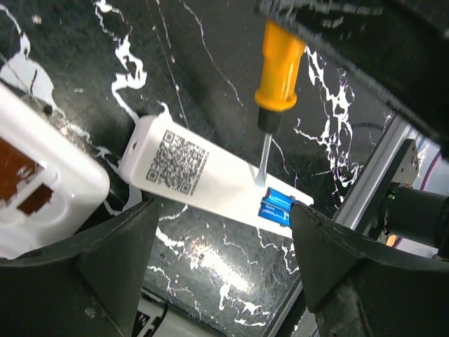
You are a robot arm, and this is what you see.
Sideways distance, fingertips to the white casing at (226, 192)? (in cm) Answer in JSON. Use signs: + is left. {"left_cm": -0.3}
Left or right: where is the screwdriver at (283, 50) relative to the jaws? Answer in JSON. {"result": "right"}
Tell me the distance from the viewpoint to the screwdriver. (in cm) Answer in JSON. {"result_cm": 10.6}
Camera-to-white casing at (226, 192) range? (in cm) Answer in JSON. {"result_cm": 15.9}
